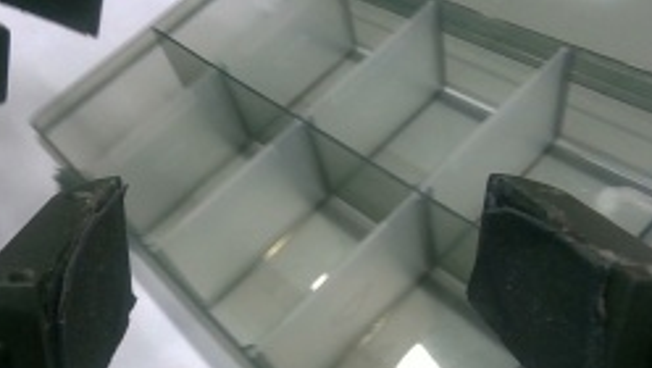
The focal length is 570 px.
What's the z-distance of pixel 169,1 from the camera?
A: 586 mm
B: 1047 mm
C: 328 mm
-> C
What's the z-distance of pixel 53,282 from the camera?
A: 61 mm
B: 23 mm
C: 38 mm
D: 14 mm
-> A
What's the z-distance of pixel 621,208 from the camera?
A: 368 mm
B: 261 mm
C: 132 mm
D: 186 mm
-> D
